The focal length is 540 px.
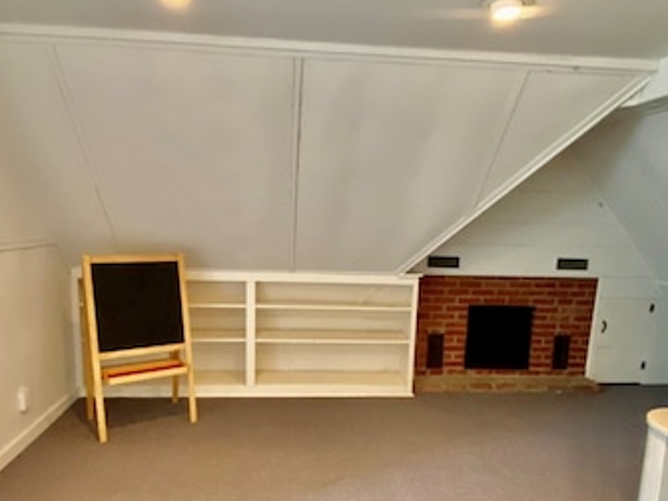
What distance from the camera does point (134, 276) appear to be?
3.35m

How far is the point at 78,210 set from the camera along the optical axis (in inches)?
128

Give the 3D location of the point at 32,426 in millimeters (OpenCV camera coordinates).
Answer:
(-1755, 1034, 3019)

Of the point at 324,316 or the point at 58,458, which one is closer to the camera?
the point at 58,458

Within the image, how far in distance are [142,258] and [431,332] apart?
7.39ft

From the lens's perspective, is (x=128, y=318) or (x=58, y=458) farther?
(x=128, y=318)

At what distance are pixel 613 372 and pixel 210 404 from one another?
3234 millimetres

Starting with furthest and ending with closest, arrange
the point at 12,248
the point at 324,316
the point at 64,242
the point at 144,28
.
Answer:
the point at 324,316 → the point at 64,242 → the point at 12,248 → the point at 144,28

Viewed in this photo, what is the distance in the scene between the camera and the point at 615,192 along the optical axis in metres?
3.97

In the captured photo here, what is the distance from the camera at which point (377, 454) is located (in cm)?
298

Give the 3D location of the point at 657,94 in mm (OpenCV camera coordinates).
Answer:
(1582, -742, 2756)

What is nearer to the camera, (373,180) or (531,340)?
(373,180)

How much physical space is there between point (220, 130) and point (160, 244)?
3.58 ft

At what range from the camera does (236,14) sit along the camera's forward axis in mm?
2232

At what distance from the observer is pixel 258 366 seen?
4.12 meters

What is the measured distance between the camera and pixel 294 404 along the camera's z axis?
12.3ft

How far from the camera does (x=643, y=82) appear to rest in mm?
2813

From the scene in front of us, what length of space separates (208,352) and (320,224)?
1414 millimetres

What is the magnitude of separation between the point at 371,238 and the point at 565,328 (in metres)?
1.90

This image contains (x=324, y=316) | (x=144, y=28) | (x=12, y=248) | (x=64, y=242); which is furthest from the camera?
(x=324, y=316)

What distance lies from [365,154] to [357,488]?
1774 millimetres

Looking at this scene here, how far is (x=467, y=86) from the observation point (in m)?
2.76

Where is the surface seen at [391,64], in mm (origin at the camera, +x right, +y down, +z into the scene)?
(270, -855, 2655)
